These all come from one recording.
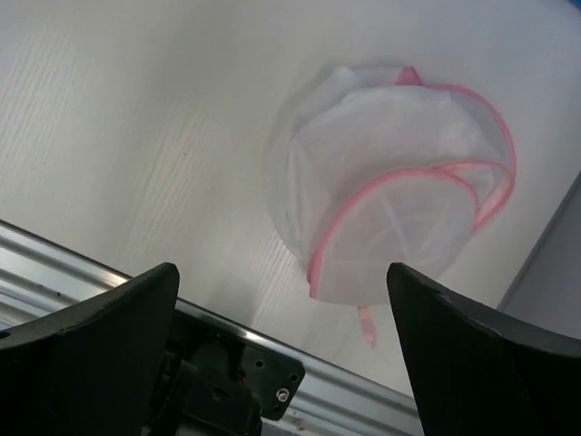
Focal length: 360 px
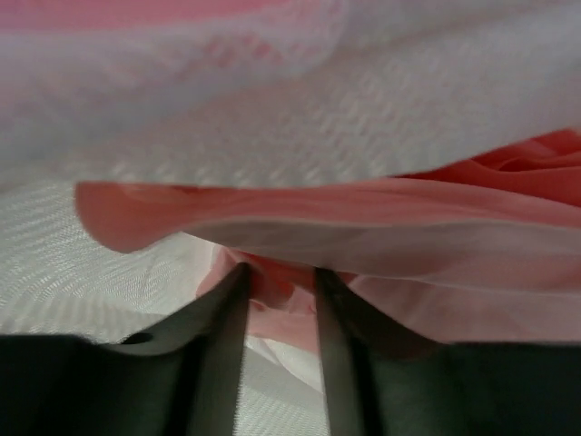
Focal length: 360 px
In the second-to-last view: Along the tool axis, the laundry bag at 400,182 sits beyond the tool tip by 0.133m.
